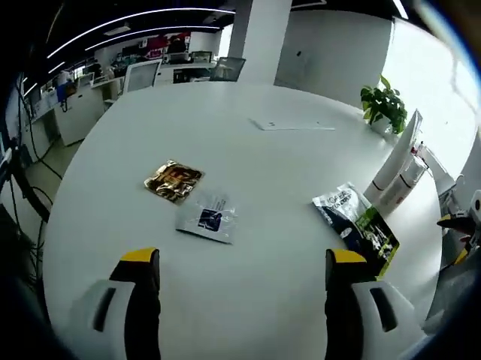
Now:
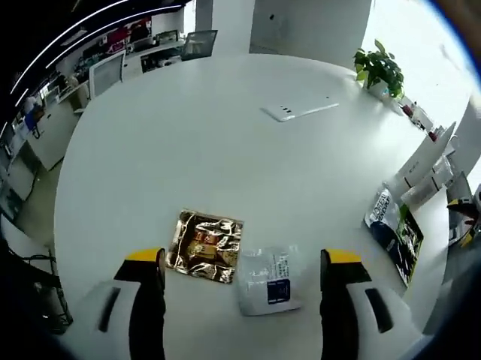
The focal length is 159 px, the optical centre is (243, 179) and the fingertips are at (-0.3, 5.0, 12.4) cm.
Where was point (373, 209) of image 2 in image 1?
[327, 198]
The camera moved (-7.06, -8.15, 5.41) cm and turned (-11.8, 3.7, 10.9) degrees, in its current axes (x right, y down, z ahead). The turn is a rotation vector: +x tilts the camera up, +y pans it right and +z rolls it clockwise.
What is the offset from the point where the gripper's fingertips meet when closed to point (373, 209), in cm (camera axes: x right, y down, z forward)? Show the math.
In image 1: (327, 198)
Lens distortion: too large to triangulate
Depth ≈ 16.3 cm
Right of the camera ≈ 17.9 cm
Down from the camera ≈ 4.2 cm
From the fingertips = (right, down, depth) − fingertips = (17.9, 4.2, 16.3) − (-0.3, 5.0, 12.4) = (18.2, -0.8, 3.9) cm
Between the fingers? no
